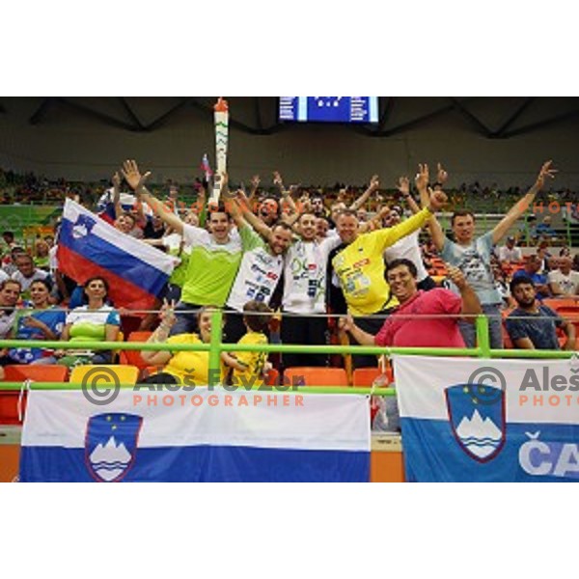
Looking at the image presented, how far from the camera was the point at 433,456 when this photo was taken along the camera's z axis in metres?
4.30

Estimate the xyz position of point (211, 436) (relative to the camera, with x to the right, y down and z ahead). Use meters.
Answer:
(-0.50, 0.94, 4.32)

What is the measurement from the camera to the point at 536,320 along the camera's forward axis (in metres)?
5.34

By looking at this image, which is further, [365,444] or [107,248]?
[107,248]

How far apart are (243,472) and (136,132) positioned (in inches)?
934

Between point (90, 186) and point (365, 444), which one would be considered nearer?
point (365, 444)

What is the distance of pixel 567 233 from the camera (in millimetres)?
17359

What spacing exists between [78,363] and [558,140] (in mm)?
25092

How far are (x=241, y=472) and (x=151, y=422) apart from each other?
670 mm

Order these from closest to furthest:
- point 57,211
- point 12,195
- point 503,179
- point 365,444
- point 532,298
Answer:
point 365,444 → point 532,298 → point 57,211 → point 12,195 → point 503,179

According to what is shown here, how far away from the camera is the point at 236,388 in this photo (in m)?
4.36

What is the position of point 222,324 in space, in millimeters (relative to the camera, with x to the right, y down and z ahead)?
(-470, 247, 4723)

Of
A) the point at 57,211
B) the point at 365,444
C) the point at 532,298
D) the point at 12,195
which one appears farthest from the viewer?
the point at 12,195

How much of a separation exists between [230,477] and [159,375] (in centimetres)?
85

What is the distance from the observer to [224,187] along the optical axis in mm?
5812

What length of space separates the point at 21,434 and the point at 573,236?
16697mm

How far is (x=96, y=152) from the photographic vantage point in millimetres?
25922

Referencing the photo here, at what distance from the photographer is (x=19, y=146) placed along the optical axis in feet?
81.4

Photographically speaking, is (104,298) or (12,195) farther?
(12,195)

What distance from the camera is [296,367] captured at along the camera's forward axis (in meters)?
5.24

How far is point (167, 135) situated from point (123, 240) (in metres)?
20.5

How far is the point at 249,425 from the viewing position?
4.31 m

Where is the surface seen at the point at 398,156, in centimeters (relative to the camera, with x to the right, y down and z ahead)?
(425, -520, 2642)
